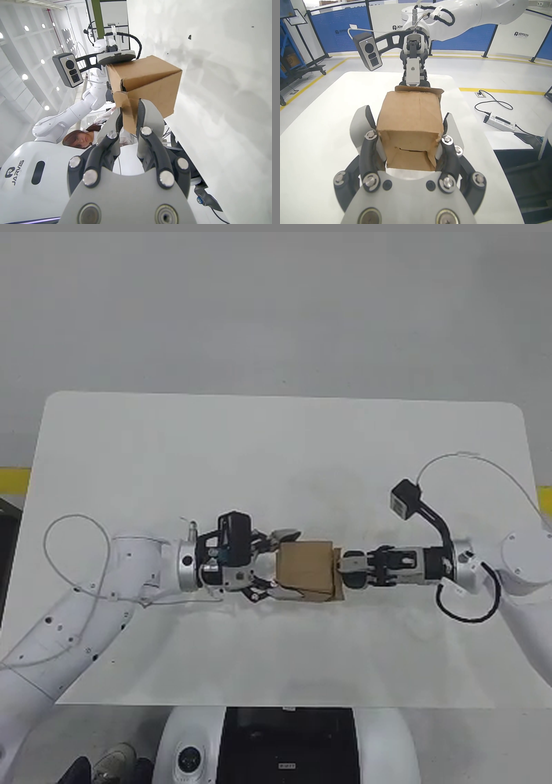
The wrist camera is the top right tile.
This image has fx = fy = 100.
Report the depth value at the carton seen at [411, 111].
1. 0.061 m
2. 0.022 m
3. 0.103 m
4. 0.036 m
3.
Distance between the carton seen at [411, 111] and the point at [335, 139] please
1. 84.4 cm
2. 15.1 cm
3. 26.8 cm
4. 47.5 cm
3.
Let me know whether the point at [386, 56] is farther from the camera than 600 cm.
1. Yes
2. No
2.
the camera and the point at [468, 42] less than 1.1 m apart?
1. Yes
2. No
2.
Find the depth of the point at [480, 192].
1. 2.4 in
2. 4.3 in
1.
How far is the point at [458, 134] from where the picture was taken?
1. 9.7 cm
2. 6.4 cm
1.
